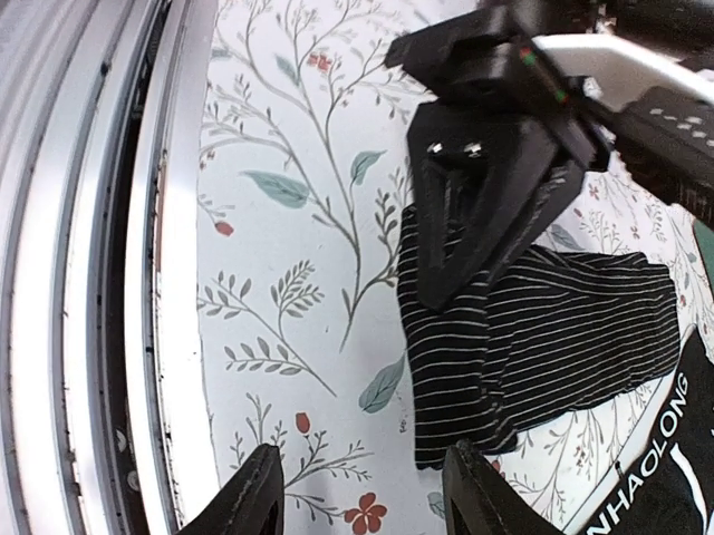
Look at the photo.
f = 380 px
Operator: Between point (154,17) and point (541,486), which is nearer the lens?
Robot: point (541,486)
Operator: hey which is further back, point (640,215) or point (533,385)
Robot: point (640,215)
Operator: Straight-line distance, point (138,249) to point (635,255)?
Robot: 29.6 cm
